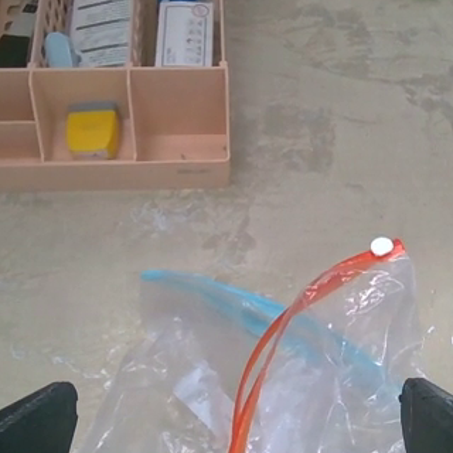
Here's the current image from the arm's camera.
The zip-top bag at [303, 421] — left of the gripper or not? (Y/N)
N.

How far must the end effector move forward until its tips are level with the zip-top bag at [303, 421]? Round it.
Approximately 5 in.

